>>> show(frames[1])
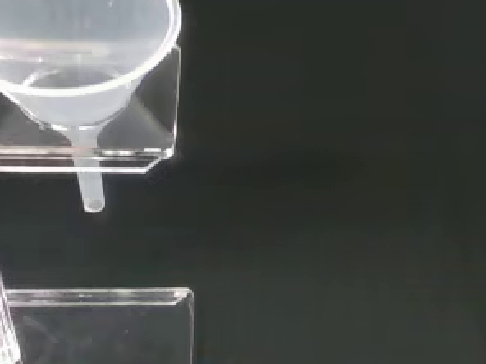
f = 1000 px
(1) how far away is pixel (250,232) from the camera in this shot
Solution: approx. 619 mm
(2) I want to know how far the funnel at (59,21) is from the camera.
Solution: approx. 429 mm
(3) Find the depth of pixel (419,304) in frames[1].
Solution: approx. 579 mm
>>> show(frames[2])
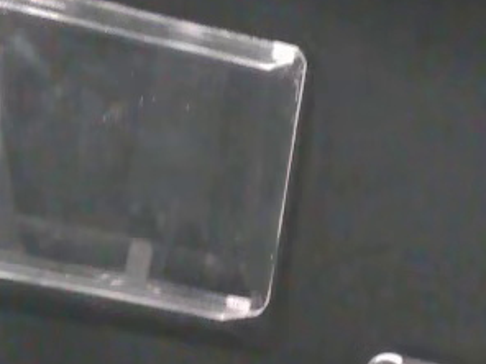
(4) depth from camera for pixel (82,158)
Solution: approx. 316 mm
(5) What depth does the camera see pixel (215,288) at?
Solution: approx. 305 mm
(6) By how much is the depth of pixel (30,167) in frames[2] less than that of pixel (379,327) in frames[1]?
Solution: 253 mm
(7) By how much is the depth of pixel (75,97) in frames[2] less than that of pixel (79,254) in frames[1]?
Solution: 281 mm
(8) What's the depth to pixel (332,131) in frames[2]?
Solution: approx. 335 mm
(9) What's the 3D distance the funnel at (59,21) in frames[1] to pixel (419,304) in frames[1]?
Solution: approx. 271 mm
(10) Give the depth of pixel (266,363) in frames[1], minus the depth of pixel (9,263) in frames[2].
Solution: 247 mm
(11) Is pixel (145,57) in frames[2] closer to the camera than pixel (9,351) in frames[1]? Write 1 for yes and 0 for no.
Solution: 1
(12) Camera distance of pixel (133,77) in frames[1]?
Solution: approx. 373 mm
